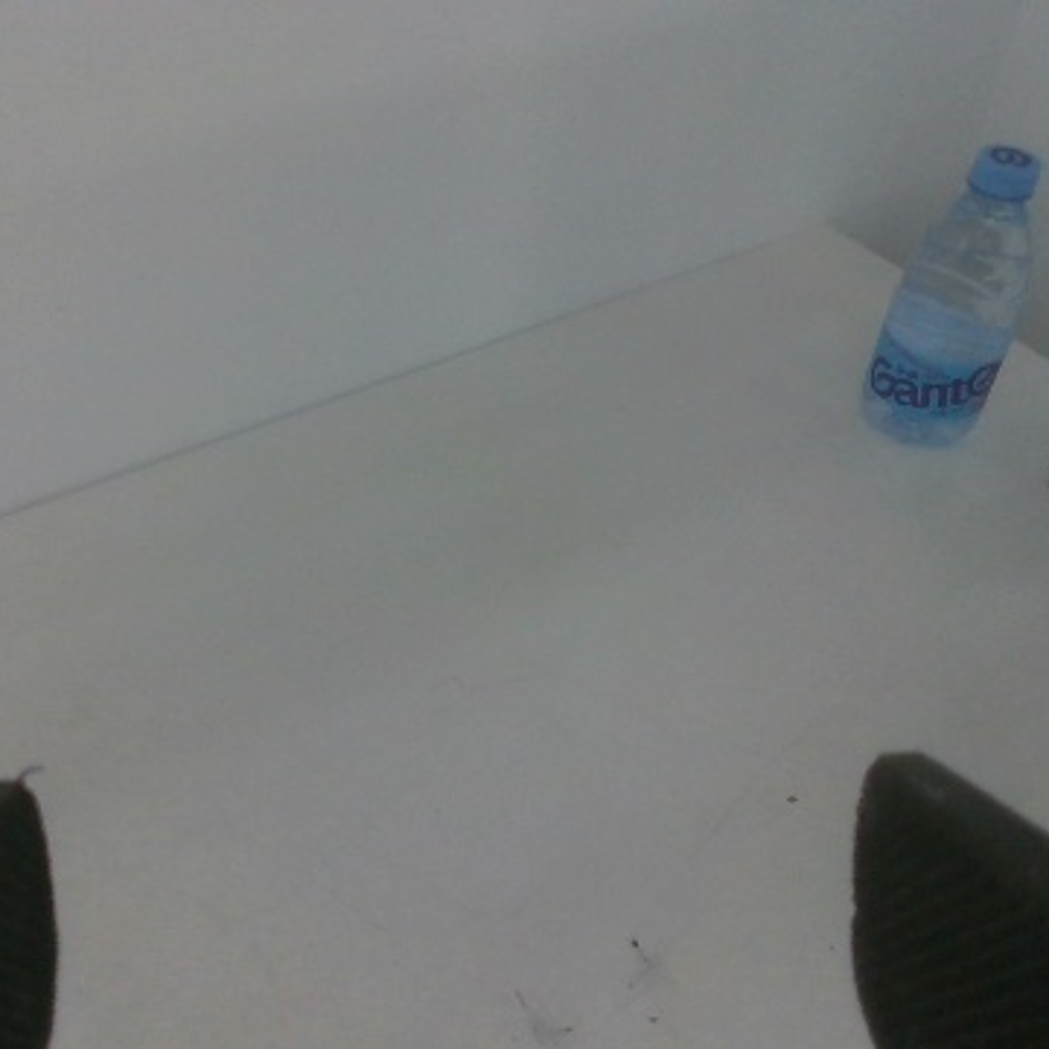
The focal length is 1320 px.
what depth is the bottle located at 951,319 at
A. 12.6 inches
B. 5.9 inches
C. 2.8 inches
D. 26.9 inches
D.

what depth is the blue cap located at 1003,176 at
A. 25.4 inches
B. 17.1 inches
A.

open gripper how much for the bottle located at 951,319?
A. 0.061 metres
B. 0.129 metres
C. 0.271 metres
A.

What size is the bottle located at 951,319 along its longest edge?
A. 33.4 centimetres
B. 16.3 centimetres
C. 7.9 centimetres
B.

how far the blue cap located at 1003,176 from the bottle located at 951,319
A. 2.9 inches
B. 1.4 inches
A.

